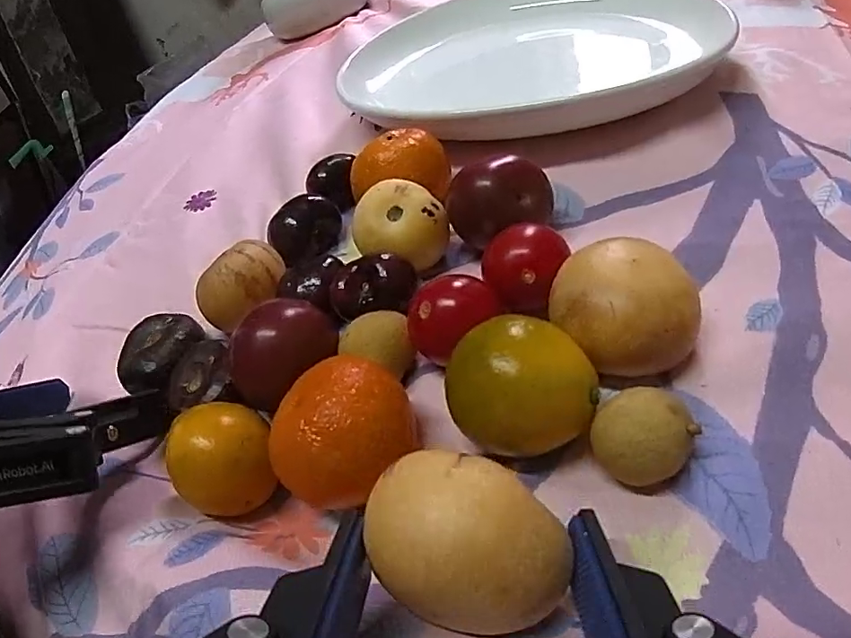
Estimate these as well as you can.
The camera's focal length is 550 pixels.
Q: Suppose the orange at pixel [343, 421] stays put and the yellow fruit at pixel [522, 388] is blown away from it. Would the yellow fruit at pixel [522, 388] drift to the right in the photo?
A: yes
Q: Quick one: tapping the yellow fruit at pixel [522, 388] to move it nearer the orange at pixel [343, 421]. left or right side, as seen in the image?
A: right
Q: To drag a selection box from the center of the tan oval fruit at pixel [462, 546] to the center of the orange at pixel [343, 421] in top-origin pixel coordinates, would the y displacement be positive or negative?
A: negative
